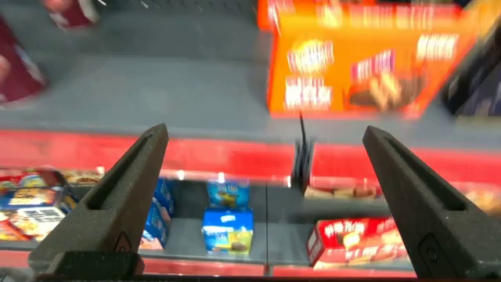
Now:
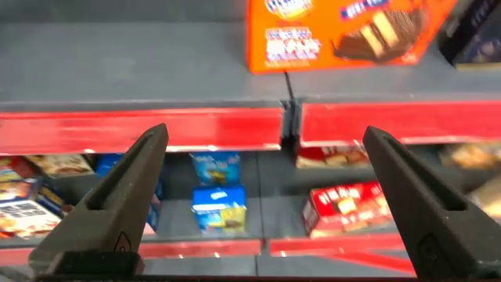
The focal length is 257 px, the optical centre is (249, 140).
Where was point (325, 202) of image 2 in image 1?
[330, 234]
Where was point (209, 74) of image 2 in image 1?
[233, 109]
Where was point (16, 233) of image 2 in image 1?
[35, 236]
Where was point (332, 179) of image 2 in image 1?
[339, 213]
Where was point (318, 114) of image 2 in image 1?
[329, 153]
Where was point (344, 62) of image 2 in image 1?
[354, 110]
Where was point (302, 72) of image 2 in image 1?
[316, 118]
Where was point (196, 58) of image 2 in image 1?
[222, 94]
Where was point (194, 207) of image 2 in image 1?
[204, 228]
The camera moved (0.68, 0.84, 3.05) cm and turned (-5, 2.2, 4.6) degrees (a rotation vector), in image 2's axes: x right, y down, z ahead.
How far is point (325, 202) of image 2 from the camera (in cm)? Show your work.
Match in image 1: (330, 234)
Lens distortion: small
With the camera's turn undone = (330, 234) rotated by (5, -2.2, -4.6) degrees = (323, 202)
Shift in x = 323 − 325 = -2 px, too small to triangulate
Depth by eye ≈ 49.8 cm
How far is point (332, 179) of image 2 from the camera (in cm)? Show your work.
Match in image 1: (339, 213)
Lens distortion: small
With the camera's turn undone = (339, 213) rotated by (5, -2.2, -4.6) degrees = (331, 182)
Shift in y = 182 − 179 = 3 px, too small to triangulate
Depth by eye ≈ 64.5 cm
